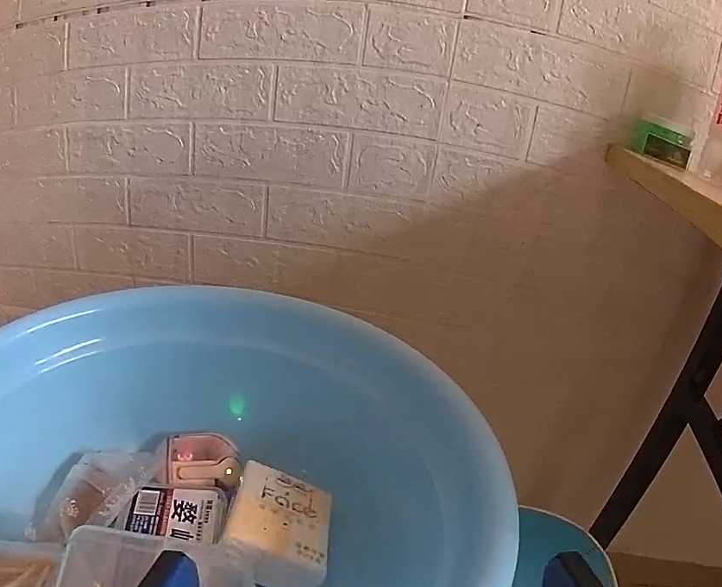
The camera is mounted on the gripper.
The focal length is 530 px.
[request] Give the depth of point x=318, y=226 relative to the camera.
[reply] Point x=318, y=226 sits about 64.6 centimeters away.
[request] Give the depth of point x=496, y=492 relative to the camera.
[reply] Point x=496, y=492 sits about 16.7 centimeters away.
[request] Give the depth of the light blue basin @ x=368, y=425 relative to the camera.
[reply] The light blue basin @ x=368, y=425 sits about 24.4 centimeters away.
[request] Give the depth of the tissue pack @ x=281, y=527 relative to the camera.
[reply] The tissue pack @ x=281, y=527 sits about 21.7 centimeters away.
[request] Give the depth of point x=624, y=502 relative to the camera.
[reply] Point x=624, y=502 sits about 61.6 centimeters away.
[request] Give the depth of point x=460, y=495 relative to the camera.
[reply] Point x=460, y=495 sits about 18.0 centimeters away.
